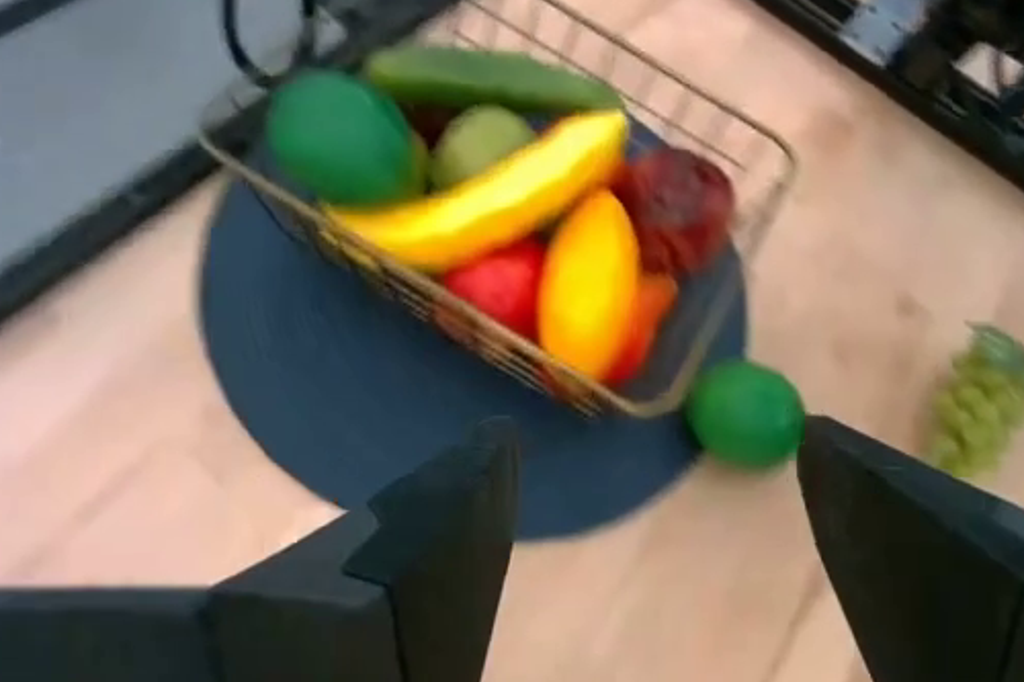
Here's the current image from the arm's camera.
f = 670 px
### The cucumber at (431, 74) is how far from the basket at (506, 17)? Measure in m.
They're about 0.208 meters apart.

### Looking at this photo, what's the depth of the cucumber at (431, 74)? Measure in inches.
Around 15.9 inches.

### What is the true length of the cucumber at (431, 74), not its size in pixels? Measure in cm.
around 15.7 centimeters

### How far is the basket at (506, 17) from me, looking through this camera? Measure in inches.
It's roughly 22.7 inches from the lens.

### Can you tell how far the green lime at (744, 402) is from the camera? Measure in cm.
Close to 41.1 centimeters.

